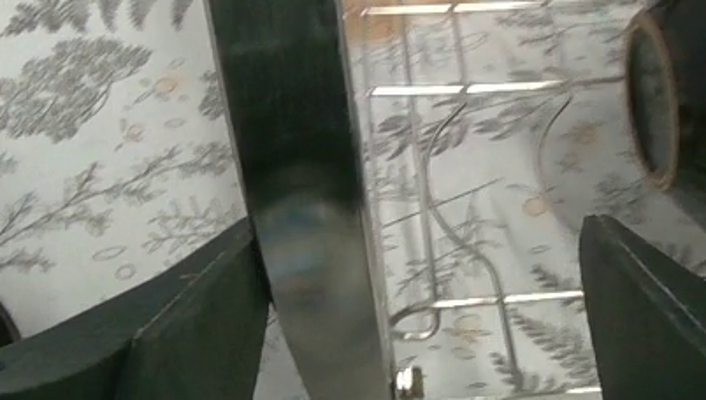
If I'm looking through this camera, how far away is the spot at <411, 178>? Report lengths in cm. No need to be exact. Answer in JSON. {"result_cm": 30}
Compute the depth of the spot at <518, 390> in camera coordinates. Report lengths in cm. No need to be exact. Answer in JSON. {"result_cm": 25}
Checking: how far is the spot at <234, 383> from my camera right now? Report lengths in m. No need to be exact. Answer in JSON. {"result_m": 0.12}
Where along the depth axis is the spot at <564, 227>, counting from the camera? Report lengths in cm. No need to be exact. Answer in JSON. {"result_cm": 29}
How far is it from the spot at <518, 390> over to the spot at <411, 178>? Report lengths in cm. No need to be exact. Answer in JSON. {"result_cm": 9}
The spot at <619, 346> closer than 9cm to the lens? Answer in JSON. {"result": false}
